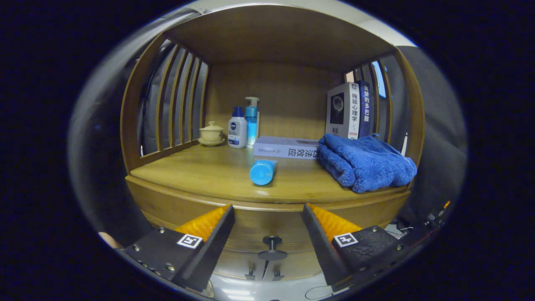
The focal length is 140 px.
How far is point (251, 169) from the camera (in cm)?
17.7
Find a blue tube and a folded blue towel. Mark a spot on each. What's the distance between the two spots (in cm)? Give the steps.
Blue tube: at (262, 172), depth ≈ 17.7 cm
Folded blue towel: at (365, 161), depth ≈ 15.9 cm
Offset across the image ≈ 14.5 cm
Depth offset = 17.7 − 15.9 = 1.8 cm
Distance = √(offset across the image² + depth offset²) = √(14.5² + 1.8²) = 14.6 cm
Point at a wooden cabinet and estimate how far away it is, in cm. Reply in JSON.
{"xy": [175, 205], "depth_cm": 14.4}
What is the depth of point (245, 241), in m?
0.152
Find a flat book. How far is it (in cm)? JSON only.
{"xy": [286, 147], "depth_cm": 32.5}
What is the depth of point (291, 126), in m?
0.479
